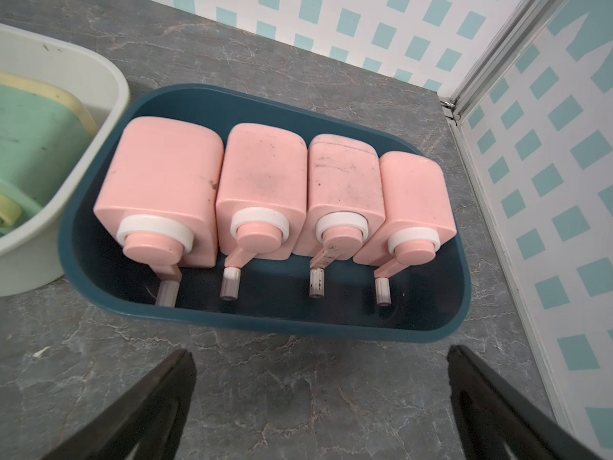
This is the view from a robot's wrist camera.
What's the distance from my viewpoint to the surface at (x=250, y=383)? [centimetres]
Roughly 17.7 cm.

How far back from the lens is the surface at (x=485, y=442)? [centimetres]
Roughly 7.3 cm.

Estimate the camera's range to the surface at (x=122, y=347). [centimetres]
Roughly 17.1 cm.

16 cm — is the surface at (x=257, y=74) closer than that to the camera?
Nope.

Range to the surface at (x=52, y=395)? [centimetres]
Roughly 15.4 cm.

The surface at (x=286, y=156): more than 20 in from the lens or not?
Nope.

